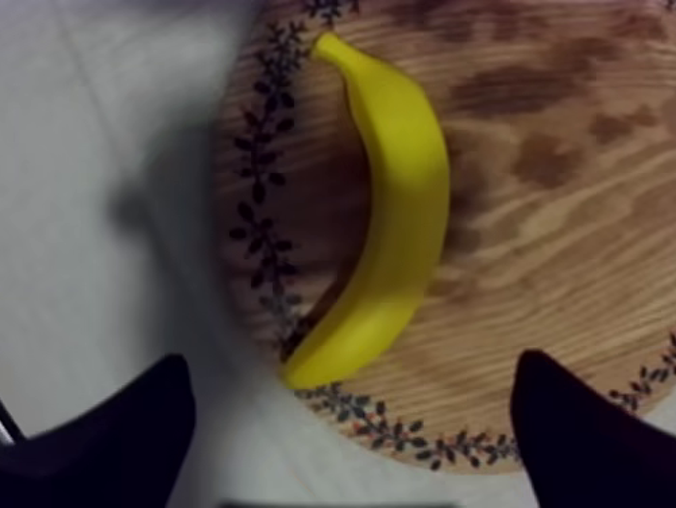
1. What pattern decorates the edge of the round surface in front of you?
A dark leafy vine pattern
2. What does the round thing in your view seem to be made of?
It seems to be made of wood, or something with a wood-grain finish.
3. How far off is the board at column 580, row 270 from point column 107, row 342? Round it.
Just about 9 inches.
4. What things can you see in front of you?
I can see a yellow banana on a round, brown decorated board, a pale surface beneath it, and my two dark gripper fingers.
